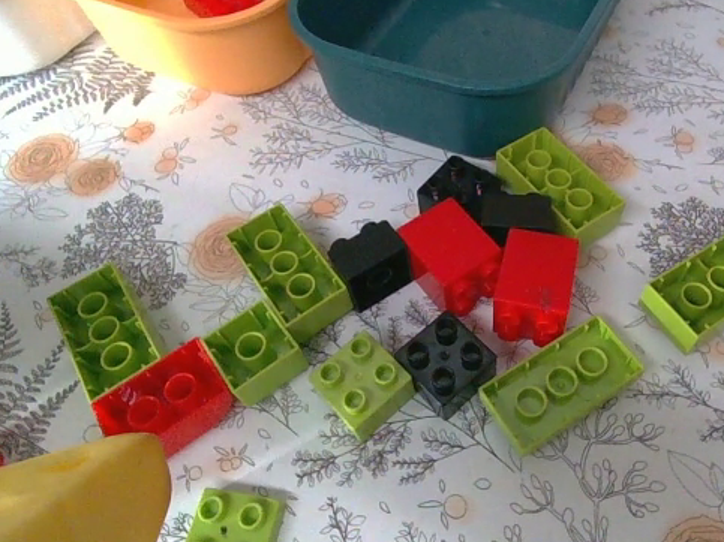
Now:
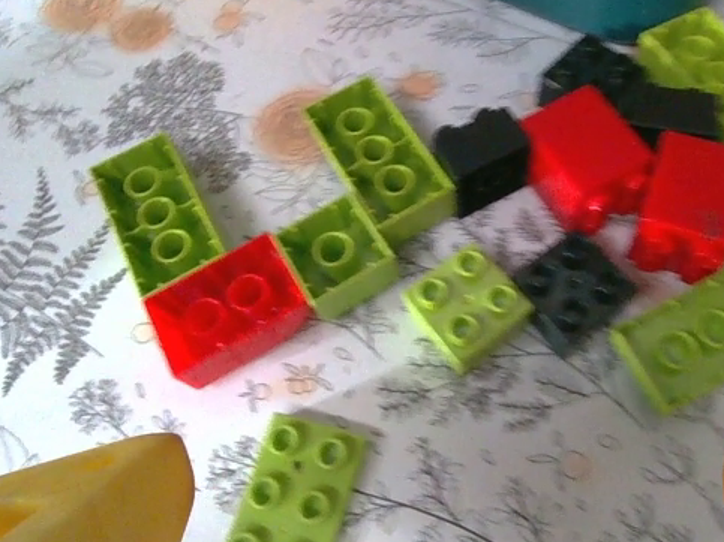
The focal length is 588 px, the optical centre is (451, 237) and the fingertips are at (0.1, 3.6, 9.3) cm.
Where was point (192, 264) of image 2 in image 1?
[133, 369]
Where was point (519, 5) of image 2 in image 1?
[404, 135]
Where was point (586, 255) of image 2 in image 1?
[452, 332]
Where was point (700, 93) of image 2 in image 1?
[539, 196]
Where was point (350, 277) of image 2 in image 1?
[264, 368]
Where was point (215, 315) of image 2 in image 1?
[153, 409]
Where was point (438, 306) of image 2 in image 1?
[335, 384]
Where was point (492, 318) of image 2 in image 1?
[379, 390]
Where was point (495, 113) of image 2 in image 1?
[377, 225]
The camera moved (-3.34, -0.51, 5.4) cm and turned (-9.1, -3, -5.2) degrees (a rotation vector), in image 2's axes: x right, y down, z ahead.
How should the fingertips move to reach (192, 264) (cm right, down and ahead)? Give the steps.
In image 1: (133, 369)
Lens distortion: small, but the point shifts too little to triangulate reliably
Depth ~ 20.7 cm
Right of the camera = (x - centre x) * depth / focal length = (192 - 451) * 20.7 / 588 = -9.1 cm
Down from the camera = (y - centre y) * depth / focal length = (264 - 237) * 20.7 / 588 = 1.0 cm
Offset = (right, down, depth) - fingertips = (-9.1, 1.0, 20.7) - (0.1, 3.6, 9.3) = (-9.2, -2.6, 11.4) cm
If I closed now, would that point be between the fingertips? no
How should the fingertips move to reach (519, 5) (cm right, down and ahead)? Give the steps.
In image 1: (404, 135)
Lens distortion: small
Corrected for the turn = (404, 135) rotated by (9.1, 3, 5.2) degrees = (448, 33)
Shift in x = 448 - 519 = -71 px
Pixels from centre = 448 - 451 = -3 px
Depth = (focal length * move right - pixels from centre * move ahead) / shift = (588 * (-3.34) - (-3) * 5.4) / (-71) = (-1963.92 - (-16.2)) / (-71) = -1947.72 / (-71) = 27.4 cm
Right of the camera = (x - centre x) * depth / focal length = (519 - 451) * 27.4 / 588 = 3.2 cm
Down from the camera = (y - centre y) * depth / focal length = (5 - 237) * 27.4 / 588 = -10.8 cm
Offset = (right, down, depth) - fingertips = (3.2, -10.8, 27.4) - (0.1, 3.6, 9.3) = (3.1, -14.4, 18.1) cm
If I closed now, would that point be between the fingertips? no
